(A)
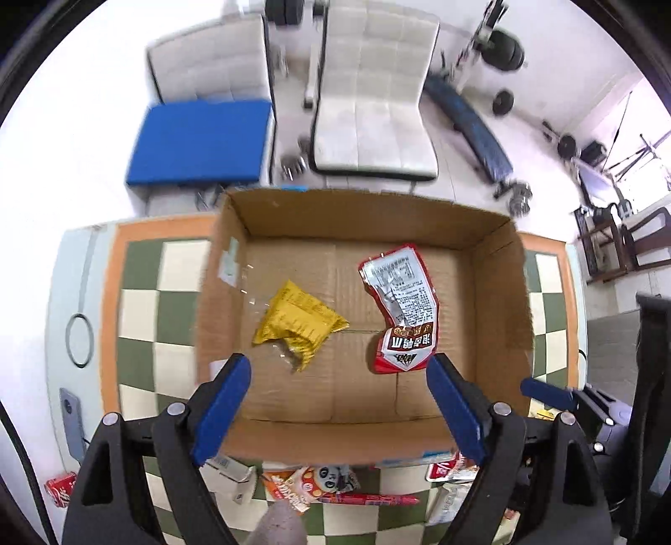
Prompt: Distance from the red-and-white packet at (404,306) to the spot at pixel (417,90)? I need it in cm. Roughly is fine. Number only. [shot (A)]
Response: 90

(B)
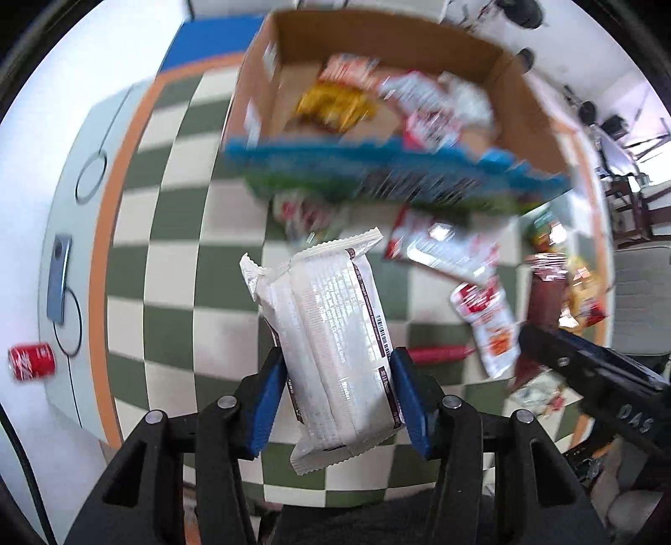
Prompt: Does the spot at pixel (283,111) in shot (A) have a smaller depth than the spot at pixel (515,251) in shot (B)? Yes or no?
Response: No.

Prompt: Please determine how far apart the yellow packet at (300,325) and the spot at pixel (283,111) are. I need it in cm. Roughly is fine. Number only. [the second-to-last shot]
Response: 145

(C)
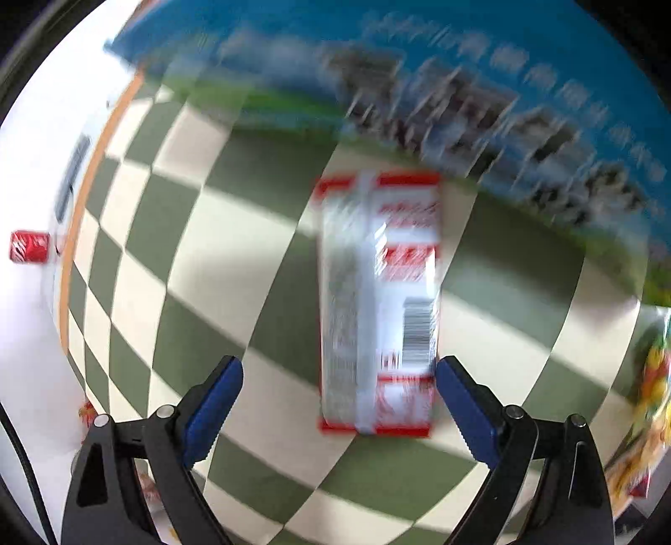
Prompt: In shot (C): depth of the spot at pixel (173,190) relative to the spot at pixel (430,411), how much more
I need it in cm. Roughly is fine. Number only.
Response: 3

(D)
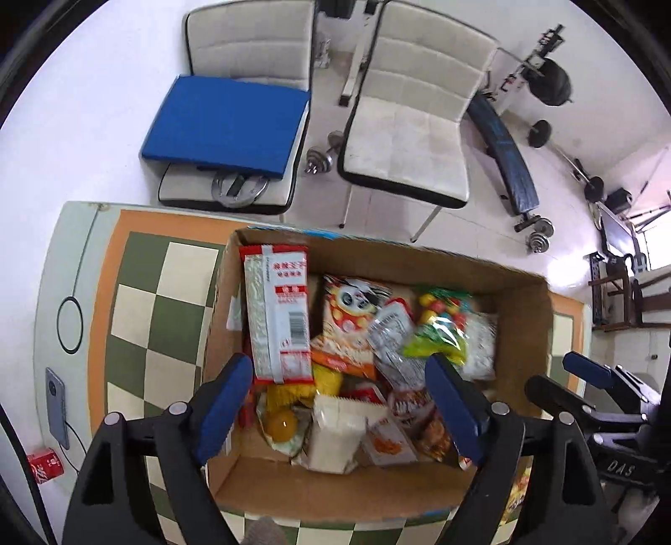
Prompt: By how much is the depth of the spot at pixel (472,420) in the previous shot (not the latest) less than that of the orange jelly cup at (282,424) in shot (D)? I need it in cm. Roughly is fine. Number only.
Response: 16

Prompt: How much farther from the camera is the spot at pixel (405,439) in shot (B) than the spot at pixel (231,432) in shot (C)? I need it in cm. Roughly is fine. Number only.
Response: 11

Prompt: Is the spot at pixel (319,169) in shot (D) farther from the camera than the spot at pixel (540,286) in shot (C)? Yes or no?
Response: Yes.

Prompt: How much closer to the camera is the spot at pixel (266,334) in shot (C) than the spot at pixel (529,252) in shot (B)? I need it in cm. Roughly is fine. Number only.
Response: 14

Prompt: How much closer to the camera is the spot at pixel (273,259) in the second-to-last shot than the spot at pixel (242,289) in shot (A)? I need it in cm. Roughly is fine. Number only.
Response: 17

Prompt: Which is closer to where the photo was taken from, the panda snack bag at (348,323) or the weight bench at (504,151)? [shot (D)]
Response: panda snack bag

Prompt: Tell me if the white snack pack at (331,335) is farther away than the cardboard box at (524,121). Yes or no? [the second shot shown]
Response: No.

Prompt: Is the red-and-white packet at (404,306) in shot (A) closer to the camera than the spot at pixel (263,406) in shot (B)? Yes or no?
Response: No.

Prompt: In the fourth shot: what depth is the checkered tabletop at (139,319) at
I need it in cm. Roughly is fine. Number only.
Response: 26

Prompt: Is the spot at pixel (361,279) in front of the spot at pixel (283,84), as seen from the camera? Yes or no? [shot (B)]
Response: Yes.

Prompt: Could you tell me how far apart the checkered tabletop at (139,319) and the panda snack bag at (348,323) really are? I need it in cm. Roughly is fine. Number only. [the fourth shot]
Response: 27

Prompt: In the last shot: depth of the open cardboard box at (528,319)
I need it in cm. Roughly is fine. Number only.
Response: 24

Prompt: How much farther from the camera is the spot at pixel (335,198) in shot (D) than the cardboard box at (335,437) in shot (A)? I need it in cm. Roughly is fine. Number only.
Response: 84

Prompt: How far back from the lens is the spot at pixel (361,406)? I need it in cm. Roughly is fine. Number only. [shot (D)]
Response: 22

